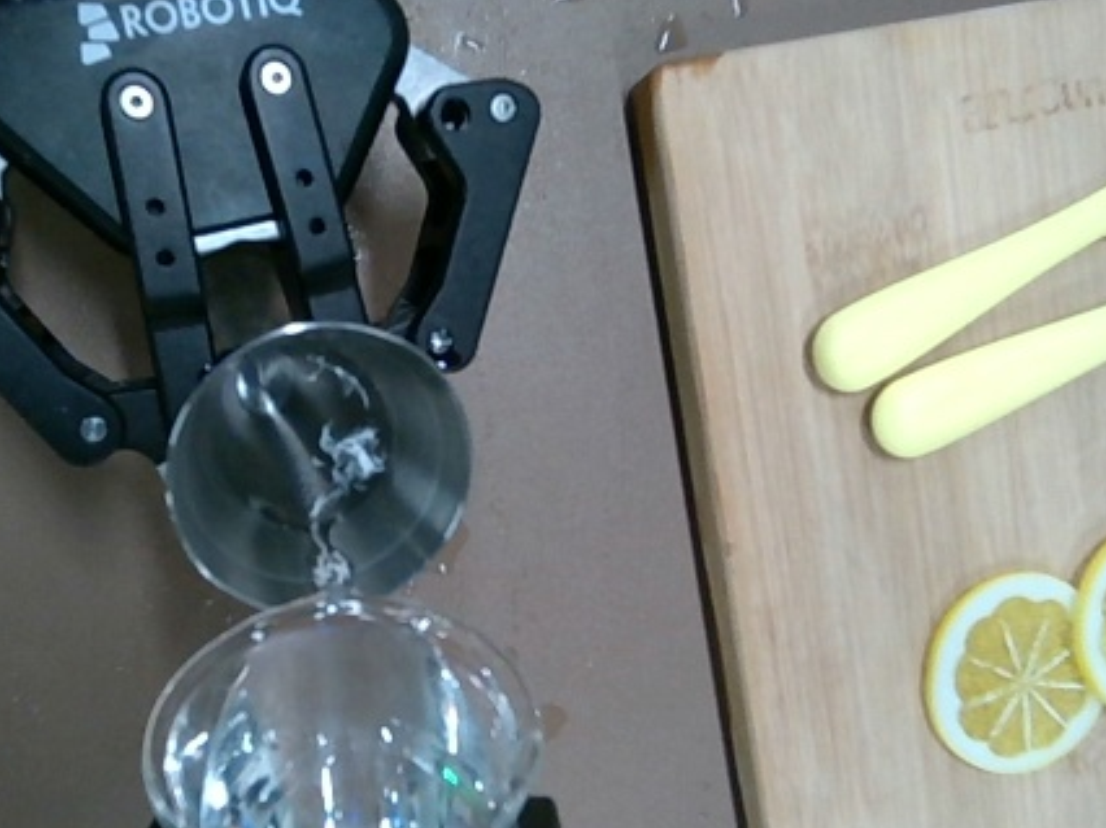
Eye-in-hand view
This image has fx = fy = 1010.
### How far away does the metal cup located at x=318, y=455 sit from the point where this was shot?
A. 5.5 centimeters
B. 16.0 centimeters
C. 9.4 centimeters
B

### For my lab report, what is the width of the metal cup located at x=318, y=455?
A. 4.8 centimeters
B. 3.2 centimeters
A

